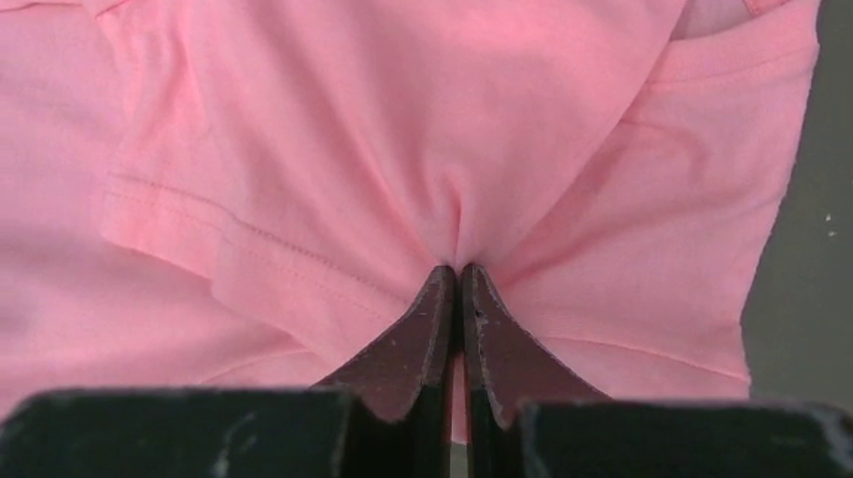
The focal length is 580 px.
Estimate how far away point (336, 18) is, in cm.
18.6
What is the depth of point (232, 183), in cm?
18.1
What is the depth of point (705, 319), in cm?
18.3
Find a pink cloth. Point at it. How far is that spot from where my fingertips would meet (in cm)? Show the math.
Where the fingertips would meet: pixel (460, 278), depth ~ 14.9 cm
Pink cloth: pixel (523, 57), depth ~ 18.6 cm
Forward = object depth - fingertip depth = 18.6 - 14.9 = 3.7 cm
Right of the fingertips ~ 1.9 cm
Down from the fingertips ~ -6.6 cm
Straight-line distance = sqrt(forward**2 + right**2 + down**2) = sqrt(3.7**2 + 1.9**2 + (-6.6)**2) = 7.8 cm
